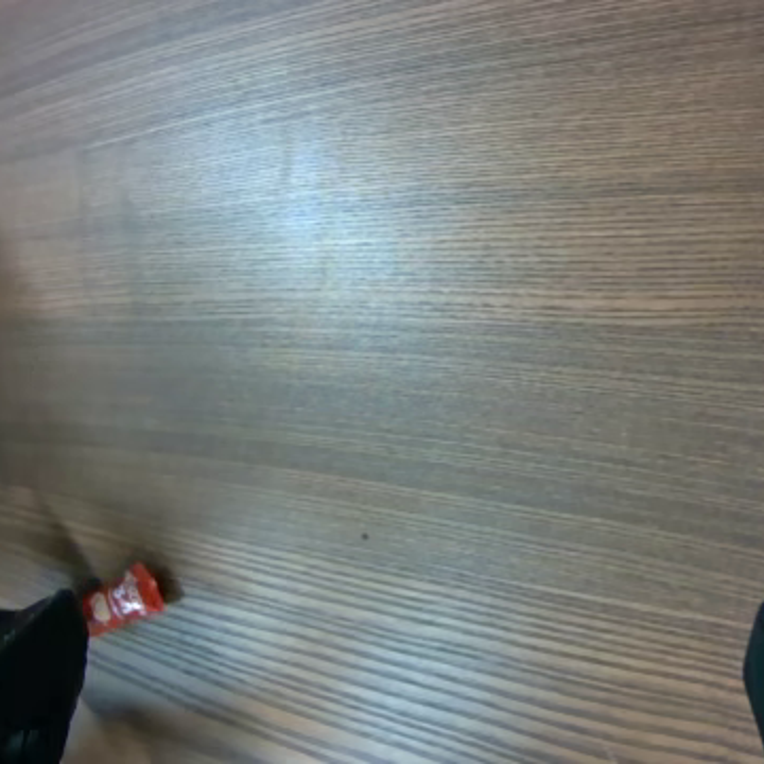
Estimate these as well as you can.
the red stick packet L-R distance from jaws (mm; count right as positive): -176
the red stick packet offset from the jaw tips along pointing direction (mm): 249
